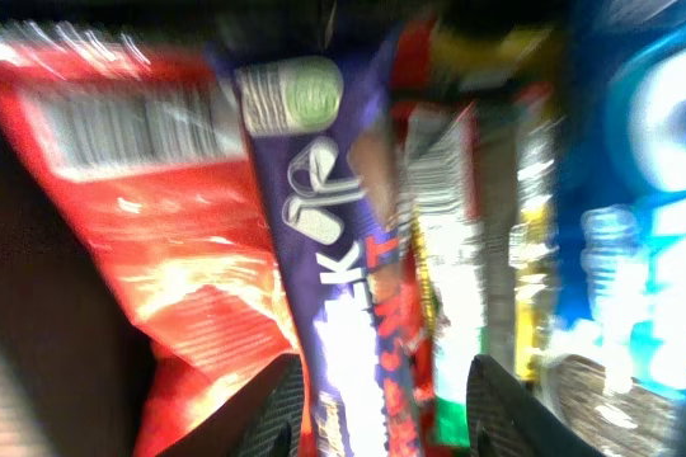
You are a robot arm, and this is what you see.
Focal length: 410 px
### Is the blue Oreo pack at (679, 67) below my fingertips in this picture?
no

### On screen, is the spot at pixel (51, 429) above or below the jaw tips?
below

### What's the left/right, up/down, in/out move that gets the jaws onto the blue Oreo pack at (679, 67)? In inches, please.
right: 2.4, up: 2.6 and forward: 0.8

